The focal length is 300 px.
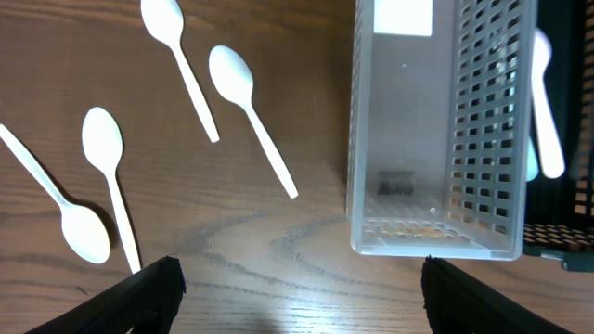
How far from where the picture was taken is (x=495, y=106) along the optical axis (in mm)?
247

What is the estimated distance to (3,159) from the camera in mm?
291

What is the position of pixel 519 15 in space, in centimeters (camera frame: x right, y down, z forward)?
(16.6, -11.5, 22.5)

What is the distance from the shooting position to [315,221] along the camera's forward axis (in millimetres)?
306

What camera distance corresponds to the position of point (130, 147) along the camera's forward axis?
0.30 meters

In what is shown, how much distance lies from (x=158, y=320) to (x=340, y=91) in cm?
26.5

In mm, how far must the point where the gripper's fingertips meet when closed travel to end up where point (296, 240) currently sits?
214

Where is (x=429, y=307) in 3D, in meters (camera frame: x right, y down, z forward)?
(0.039, 0.043, 0.091)

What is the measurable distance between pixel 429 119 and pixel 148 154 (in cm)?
28.6

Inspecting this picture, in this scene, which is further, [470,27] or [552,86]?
[552,86]

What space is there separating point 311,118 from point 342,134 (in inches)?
1.41

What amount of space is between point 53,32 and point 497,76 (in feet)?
1.35

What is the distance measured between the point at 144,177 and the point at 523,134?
1.083ft

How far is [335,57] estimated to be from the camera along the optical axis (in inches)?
12.02

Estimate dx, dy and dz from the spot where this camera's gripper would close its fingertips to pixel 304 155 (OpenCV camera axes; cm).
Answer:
(0.6, -4.6, 21.0)

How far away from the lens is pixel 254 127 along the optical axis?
0.30 m

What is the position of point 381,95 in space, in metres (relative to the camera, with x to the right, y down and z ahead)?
(0.084, -0.074, 0.307)

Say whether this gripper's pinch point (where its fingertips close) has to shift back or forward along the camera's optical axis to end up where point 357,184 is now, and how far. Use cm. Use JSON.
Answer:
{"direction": "forward", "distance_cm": 12.5}

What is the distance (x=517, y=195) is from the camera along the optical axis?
22.0cm

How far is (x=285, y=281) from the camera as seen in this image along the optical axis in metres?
0.31

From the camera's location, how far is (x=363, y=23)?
0.23 meters

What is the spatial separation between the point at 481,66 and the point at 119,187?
35.9 centimetres

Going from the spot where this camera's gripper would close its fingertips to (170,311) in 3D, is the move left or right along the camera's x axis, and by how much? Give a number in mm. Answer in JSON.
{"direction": "left", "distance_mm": 38}
